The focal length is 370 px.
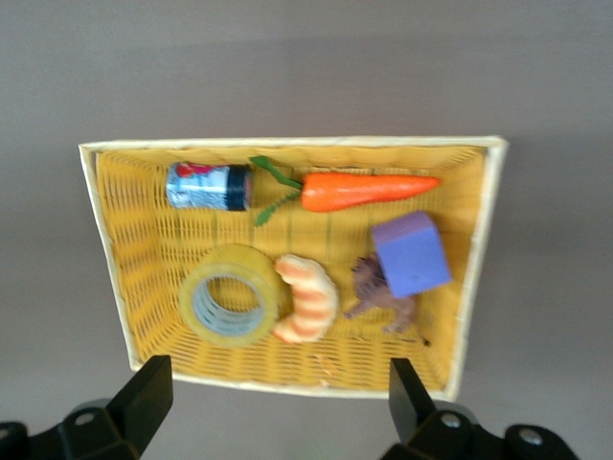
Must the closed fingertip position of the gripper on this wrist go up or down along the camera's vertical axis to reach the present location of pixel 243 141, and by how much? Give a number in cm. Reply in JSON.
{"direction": "up", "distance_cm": 14.1}

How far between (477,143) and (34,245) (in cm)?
53.3

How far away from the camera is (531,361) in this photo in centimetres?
46.9

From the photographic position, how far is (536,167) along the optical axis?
1.265 feet

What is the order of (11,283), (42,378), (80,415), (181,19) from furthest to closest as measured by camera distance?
(42,378) → (11,283) → (181,19) → (80,415)

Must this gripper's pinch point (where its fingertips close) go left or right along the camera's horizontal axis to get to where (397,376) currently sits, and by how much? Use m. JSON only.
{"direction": "right", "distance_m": 0.043}

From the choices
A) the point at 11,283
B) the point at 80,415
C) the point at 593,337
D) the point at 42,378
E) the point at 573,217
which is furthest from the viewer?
the point at 42,378

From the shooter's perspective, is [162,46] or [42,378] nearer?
[162,46]

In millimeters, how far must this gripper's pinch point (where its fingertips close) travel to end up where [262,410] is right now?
428

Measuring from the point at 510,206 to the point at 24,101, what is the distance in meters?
0.55

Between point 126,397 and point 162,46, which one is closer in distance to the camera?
point 126,397

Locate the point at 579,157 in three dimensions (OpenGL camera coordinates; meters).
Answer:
(0.279, 0.076, -0.378)

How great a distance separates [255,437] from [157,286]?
0.924 feet

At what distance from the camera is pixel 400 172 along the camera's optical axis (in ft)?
1.30

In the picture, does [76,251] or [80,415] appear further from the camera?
[76,251]

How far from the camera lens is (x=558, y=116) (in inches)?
14.44

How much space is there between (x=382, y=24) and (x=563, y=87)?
187 mm

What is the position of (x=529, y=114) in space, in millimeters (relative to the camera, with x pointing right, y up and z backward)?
(221, 117, -368)

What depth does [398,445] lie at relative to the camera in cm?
8.9

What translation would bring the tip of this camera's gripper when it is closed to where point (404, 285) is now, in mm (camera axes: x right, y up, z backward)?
(107, 6, -208)

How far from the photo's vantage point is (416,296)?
0.44m

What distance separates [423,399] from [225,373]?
38.3 centimetres

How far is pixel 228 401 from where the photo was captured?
21.14 inches

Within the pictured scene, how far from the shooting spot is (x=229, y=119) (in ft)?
1.30

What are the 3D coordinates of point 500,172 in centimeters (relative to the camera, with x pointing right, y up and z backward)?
(20.3, 6.3, -39.0)

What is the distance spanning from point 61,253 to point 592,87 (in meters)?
0.63

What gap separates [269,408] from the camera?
0.54 meters
